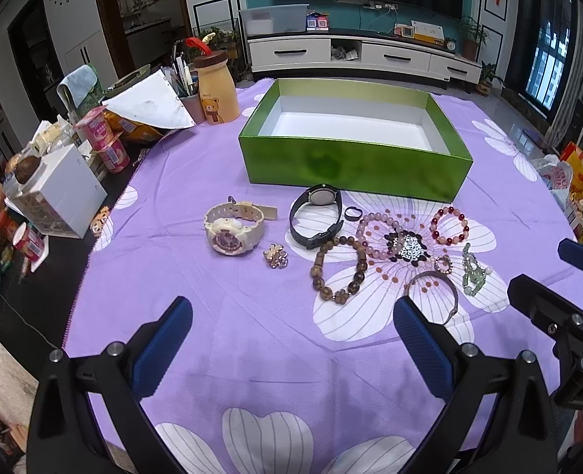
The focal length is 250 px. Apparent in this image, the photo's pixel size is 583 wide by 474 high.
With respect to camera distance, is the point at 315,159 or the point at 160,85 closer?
the point at 315,159

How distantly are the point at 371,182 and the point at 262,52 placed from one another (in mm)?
1742

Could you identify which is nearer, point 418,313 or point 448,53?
point 418,313

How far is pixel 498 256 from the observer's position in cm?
22.3

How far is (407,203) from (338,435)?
0.264 m

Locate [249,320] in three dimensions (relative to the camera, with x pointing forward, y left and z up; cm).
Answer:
(21.3, 3.8, -7.6)

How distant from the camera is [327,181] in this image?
28.8 centimetres

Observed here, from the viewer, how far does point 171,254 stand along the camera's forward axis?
25.7 centimetres

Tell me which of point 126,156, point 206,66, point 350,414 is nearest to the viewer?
point 350,414

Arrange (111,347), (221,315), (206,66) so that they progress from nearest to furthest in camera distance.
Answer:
(111,347) → (221,315) → (206,66)

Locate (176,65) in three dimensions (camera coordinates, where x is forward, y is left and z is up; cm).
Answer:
(37.1, 23.8, 34.8)

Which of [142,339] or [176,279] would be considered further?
[176,279]

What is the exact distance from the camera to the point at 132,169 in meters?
0.371

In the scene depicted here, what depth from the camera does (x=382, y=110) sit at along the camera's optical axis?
14.89 inches

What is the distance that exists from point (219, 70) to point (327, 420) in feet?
1.647

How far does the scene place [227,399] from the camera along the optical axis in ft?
0.561

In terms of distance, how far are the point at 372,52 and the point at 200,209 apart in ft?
6.189

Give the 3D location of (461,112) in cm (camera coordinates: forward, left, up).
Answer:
(43.7, -42.2, 30.2)

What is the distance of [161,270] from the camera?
0.246m

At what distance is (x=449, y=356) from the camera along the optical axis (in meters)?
0.062

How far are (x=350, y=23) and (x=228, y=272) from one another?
2.220 m

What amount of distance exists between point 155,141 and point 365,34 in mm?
1822

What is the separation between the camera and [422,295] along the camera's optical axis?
0.213m
